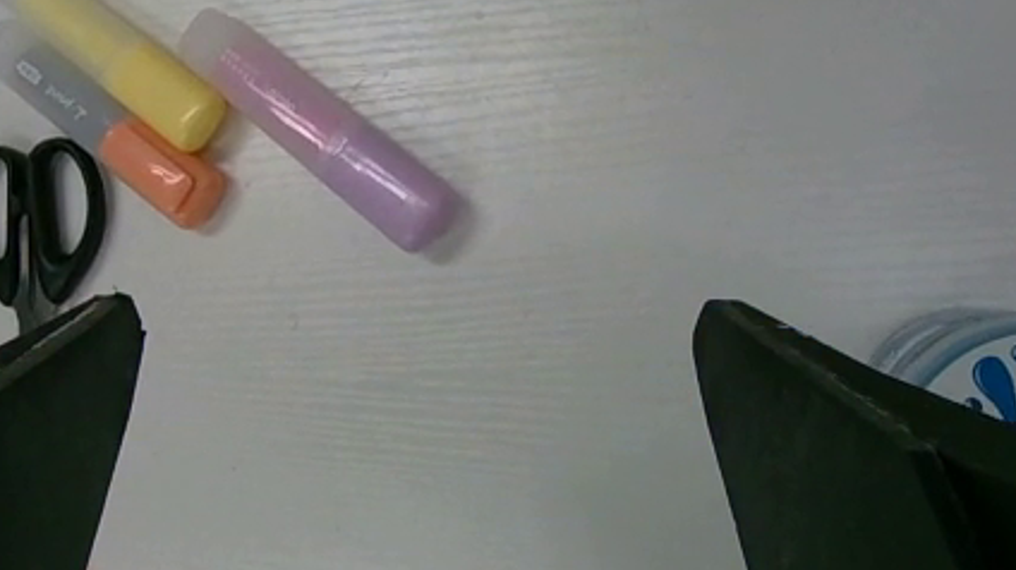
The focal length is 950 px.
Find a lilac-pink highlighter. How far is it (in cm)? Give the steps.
Location: (410, 204)
Endpoints: (292, 157), (340, 100)
Span in the image = √((340 − 292)² + (157 − 100)²) = 75 px
Real span ≈ 2.4 cm
Depth = focal length × real span / span in the image = 950 × 2.4 / 75 = 30.4 cm
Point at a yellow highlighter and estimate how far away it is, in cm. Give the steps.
Location: (61, 10)
Endpoints: (90, 70), (129, 22)
Span in the image = √((129 − 90)² + (70 − 22)²) = 62 px
Real span ≈ 2.3 cm
Depth = focal length × real span / span in the image = 950 × 2.3 / 62 = 35.2 cm
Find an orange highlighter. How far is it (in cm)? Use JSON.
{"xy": [176, 180], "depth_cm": 32.4}
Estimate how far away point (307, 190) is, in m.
0.325
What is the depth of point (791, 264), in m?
0.271
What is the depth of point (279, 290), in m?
0.325
